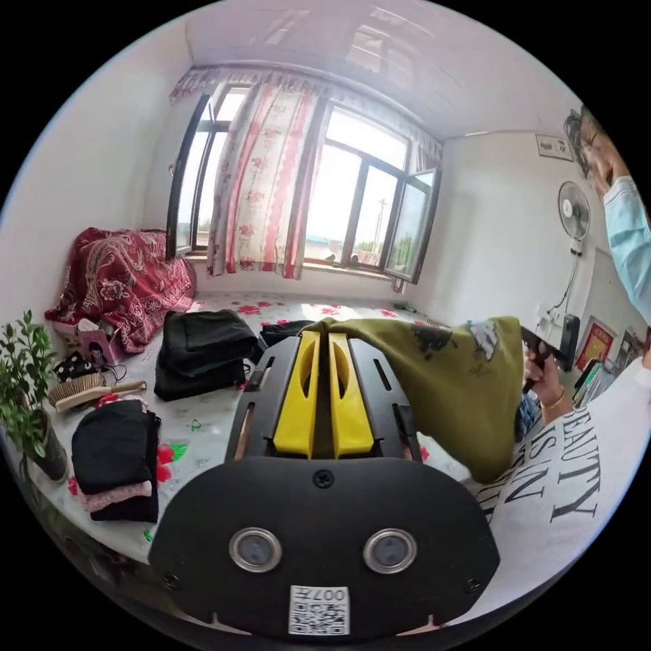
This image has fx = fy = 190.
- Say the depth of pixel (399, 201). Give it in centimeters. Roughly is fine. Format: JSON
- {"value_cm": 216}
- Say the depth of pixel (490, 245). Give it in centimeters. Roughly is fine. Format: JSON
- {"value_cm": 151}
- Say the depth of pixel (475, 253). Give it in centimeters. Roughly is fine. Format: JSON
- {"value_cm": 168}
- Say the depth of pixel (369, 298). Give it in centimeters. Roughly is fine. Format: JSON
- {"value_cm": 241}
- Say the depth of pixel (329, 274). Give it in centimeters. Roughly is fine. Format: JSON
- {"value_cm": 212}
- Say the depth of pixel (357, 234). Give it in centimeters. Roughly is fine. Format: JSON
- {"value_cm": 227}
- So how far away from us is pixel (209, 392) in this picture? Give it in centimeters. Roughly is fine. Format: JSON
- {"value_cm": 69}
